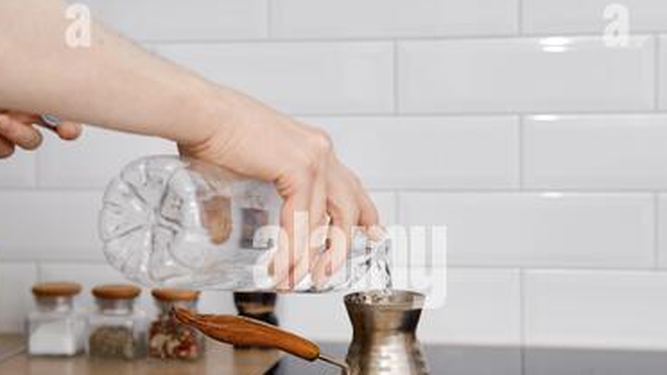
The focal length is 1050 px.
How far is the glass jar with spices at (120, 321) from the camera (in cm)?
141.7
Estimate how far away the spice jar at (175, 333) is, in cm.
140.1
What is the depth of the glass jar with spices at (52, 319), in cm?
143.2
